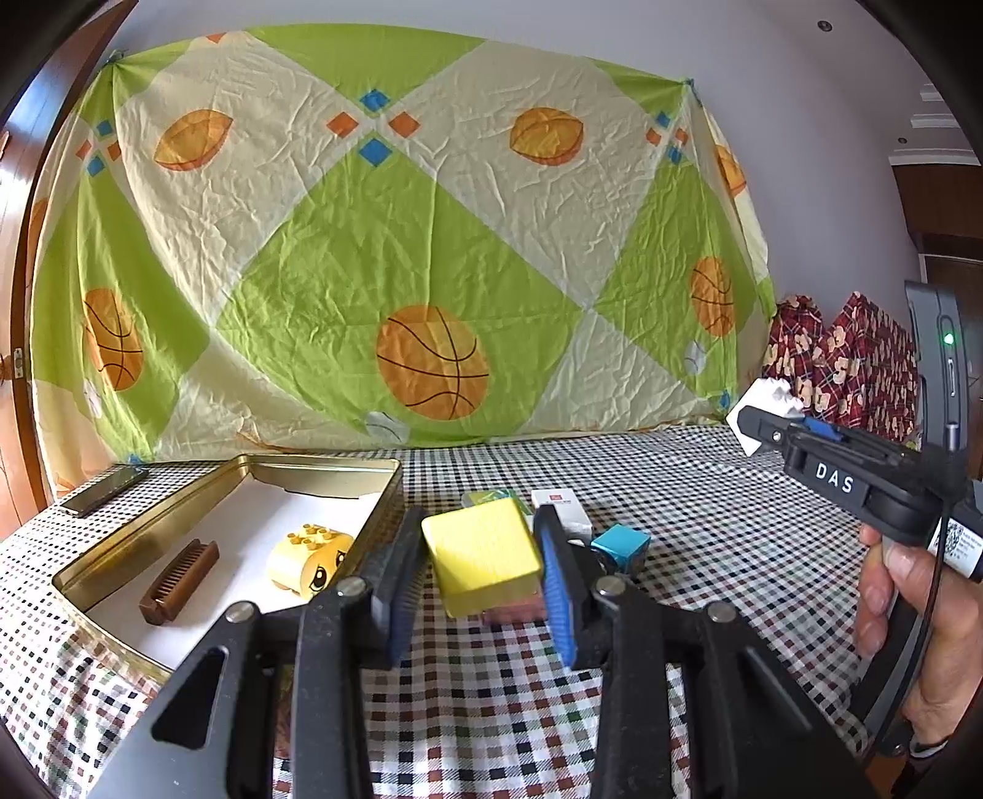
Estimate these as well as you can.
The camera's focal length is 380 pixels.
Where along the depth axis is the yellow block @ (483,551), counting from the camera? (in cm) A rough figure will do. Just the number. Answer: 10
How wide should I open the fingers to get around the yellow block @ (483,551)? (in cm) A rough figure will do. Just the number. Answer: 3
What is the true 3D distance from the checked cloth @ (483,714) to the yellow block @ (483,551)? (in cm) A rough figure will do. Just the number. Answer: 12
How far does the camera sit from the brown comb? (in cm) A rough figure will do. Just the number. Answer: 18
